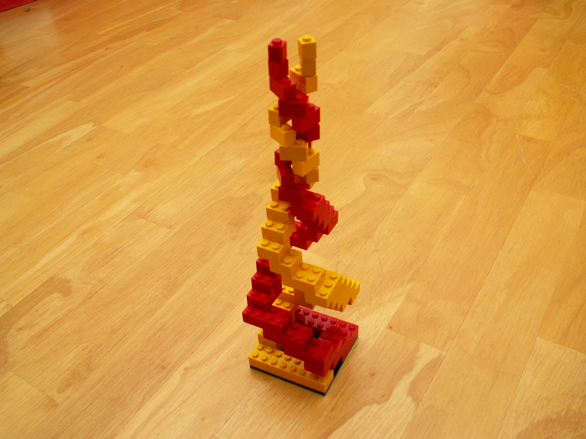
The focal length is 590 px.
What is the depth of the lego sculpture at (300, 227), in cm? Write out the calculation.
Opposite edges: (311, 37), (294, 382)
True span ≈ 22.8 cm
Span in the image = sqrt((311 - 294)^2 + (382 - 37)^2) = 345 px
Depth = focal length * true span / span in the image = 590 * 22.8 / 345 = 39.0 cm
